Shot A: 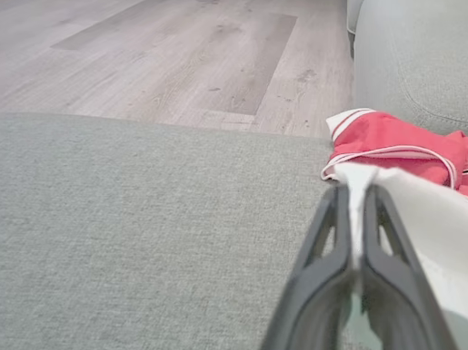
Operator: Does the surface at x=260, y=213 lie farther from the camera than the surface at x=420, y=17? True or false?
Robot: false
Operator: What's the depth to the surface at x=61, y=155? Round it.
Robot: I'd say 0.35 meters.
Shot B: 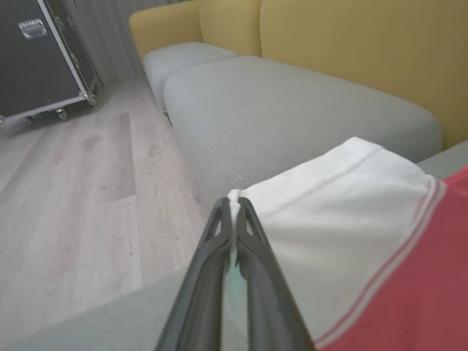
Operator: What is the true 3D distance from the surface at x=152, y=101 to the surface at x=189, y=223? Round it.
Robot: 1.61 meters
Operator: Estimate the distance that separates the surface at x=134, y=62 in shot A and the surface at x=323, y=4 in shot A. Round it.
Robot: I'd say 1.41 meters.
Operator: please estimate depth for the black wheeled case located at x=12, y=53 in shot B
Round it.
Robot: Close to 1.66 meters.
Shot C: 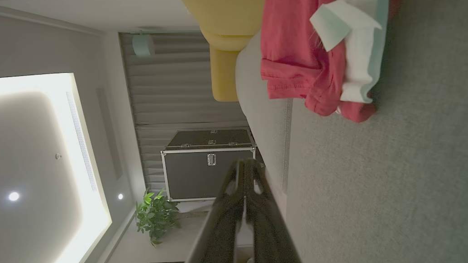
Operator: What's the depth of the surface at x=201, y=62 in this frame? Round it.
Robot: It's roughly 3.58 meters from the lens.
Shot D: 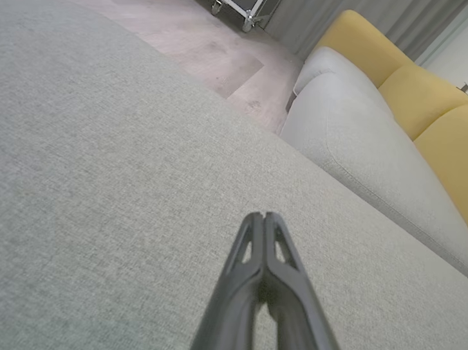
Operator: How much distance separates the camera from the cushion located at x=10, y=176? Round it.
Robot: The cushion located at x=10, y=176 sits about 0.16 meters away.
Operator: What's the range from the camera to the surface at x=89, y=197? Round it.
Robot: Maybe 0.17 meters.
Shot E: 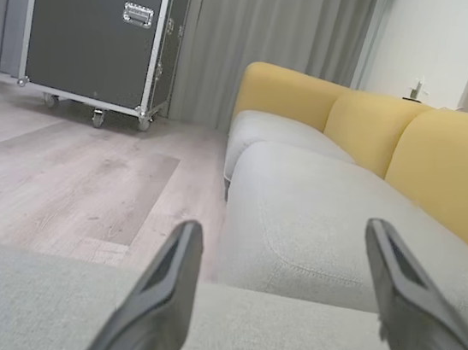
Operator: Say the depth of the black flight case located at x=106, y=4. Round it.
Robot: Close to 2.43 meters.
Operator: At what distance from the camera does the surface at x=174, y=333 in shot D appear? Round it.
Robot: The surface at x=174, y=333 in shot D sits about 0.14 meters away.
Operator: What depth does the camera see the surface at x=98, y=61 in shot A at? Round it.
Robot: 1.53 meters.
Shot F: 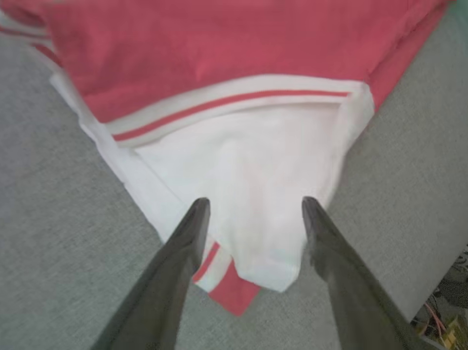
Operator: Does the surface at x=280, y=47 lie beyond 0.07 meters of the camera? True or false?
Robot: true
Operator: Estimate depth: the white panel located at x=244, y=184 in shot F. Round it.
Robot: 0.14 meters from the camera.
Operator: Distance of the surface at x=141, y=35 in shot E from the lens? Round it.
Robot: Estimated at 2.47 meters.
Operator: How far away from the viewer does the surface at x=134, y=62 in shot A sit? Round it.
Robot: Looks like 1.54 meters.
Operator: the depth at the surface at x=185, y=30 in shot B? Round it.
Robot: Depth: 2.23 meters.
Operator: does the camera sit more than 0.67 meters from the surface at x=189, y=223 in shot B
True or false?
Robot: true
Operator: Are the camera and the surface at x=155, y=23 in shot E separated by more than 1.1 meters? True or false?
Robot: true
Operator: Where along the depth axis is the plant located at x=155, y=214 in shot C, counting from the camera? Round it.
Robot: About 3.24 meters from the camera.
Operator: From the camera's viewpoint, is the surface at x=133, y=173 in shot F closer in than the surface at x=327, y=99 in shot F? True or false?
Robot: true
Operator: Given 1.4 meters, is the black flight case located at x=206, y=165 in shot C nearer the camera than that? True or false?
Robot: false
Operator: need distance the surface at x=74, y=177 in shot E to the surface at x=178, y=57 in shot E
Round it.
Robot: Roughly 2.03 meters.
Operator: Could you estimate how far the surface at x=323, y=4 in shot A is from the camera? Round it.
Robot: 2.50 meters.
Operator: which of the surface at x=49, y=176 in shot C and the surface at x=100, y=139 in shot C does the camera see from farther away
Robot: It would be the surface at x=100, y=139 in shot C.
